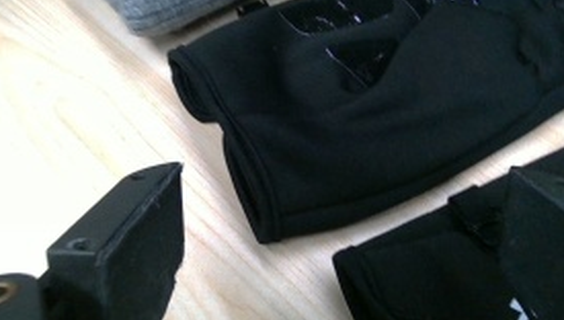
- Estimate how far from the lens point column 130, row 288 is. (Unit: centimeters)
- 7.1 cm.
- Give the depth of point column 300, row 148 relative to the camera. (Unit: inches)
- 5.2 in.
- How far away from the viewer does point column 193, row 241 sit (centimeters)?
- 14.1 cm.
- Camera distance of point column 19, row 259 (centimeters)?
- 14.1 cm.
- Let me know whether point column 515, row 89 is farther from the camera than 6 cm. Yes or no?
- Yes.
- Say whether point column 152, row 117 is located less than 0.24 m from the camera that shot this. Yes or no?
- Yes.
